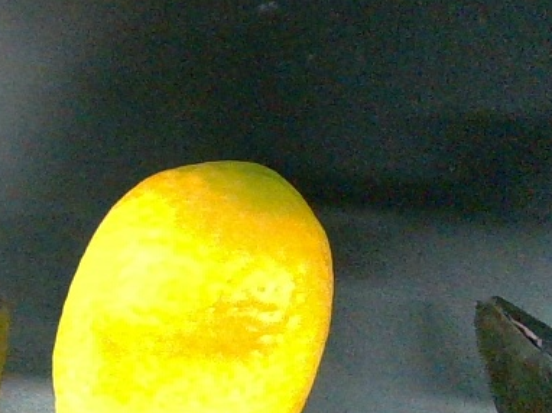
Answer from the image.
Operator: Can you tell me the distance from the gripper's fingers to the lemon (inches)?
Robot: 0.3
